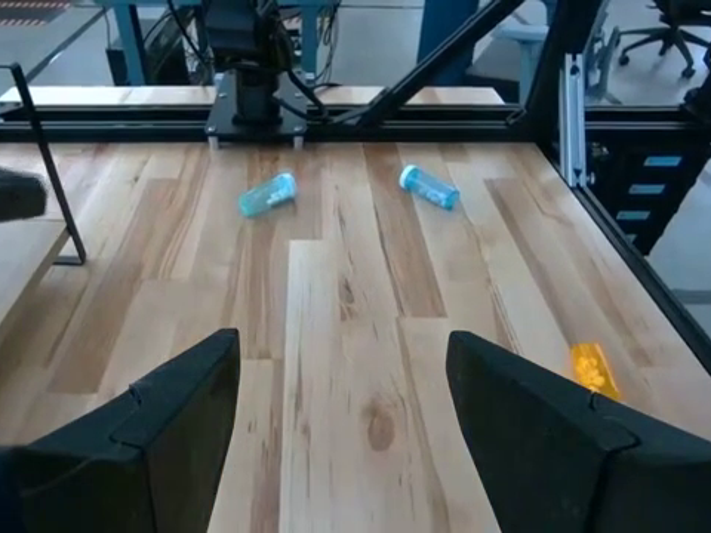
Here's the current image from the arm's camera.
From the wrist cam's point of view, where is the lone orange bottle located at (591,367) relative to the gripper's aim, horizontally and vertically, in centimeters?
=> Right 18.9 cm and down 12.5 cm
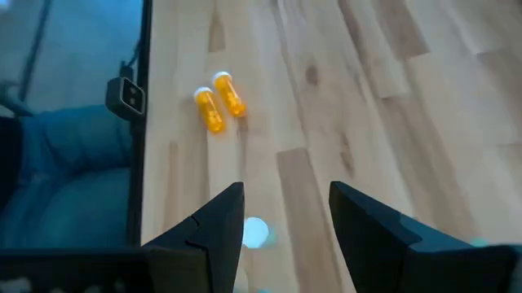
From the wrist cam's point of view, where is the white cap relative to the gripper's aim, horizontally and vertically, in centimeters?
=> Left 2.4 cm and down 14.1 cm
